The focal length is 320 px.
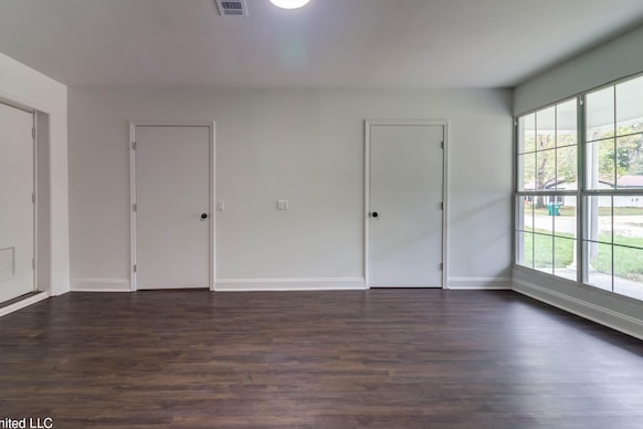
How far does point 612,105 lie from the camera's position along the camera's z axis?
9.79 feet

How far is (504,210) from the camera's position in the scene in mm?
4187

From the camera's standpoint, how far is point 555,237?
365 centimetres

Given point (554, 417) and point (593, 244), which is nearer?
point (554, 417)

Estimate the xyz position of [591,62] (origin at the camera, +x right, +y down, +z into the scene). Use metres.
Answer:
(2.50, -1.41, 3.07)

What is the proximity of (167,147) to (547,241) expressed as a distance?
180 inches

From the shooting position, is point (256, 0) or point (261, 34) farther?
point (261, 34)

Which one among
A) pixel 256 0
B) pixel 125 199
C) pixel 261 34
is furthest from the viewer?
pixel 125 199

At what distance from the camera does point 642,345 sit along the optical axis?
102 inches

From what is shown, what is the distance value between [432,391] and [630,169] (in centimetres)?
261

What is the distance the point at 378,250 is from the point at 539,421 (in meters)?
2.50

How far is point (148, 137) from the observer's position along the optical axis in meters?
3.86

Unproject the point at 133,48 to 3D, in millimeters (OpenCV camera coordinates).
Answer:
(-1668, -1469, 2780)

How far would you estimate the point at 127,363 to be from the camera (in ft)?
7.20

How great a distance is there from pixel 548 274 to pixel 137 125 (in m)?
5.05

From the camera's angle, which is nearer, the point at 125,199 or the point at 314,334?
the point at 314,334

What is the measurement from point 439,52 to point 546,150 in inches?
70.7

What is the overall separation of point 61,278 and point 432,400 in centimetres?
418

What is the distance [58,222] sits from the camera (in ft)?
12.1

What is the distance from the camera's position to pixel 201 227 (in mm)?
3936

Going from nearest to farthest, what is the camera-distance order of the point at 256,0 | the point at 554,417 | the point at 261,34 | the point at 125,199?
1. the point at 554,417
2. the point at 256,0
3. the point at 261,34
4. the point at 125,199

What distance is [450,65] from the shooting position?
10.9 feet

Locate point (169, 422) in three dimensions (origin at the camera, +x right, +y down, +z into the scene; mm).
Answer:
(-767, 1047, 1626)
